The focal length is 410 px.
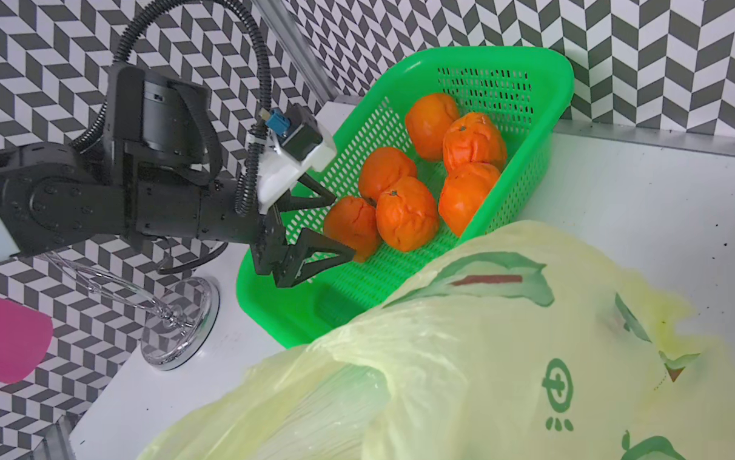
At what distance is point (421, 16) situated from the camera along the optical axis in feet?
1.829

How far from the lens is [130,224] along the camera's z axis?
0.348 meters

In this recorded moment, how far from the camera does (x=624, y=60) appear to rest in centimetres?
41.1

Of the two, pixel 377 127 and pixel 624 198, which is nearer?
pixel 624 198

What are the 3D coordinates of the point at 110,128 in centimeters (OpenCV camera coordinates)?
(-20.0, -7.0, 34.0)

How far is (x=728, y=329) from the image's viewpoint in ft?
0.980

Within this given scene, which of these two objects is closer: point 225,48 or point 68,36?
point 68,36

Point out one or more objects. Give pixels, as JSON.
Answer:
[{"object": "yellow-green plastic bag", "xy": [560, 395]}]

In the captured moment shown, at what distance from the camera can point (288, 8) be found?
75.4 cm

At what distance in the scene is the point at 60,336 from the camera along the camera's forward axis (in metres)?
0.663

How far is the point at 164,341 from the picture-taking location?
0.613 metres

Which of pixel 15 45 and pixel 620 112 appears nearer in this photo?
pixel 620 112

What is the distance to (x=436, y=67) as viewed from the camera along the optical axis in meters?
0.542

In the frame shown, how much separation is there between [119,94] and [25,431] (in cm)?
64.2

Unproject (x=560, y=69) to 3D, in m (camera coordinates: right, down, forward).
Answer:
(0.189, -0.142, 0.416)

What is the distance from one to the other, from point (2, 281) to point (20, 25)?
1.054 ft

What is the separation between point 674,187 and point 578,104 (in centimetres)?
14.0

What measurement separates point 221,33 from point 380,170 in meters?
0.402
